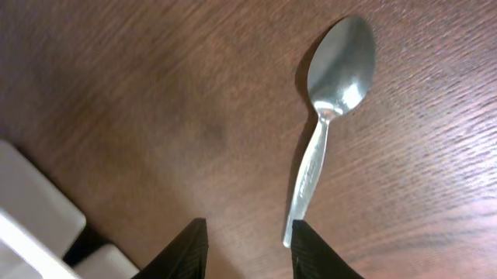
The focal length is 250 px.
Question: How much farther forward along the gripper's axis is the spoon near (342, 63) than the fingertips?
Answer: About 2.0 inches

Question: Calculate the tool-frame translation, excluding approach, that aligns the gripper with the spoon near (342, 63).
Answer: Right 1.8 inches / up 2.1 inches

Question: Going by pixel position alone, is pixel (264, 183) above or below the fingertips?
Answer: Above

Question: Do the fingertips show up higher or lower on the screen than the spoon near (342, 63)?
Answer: Lower

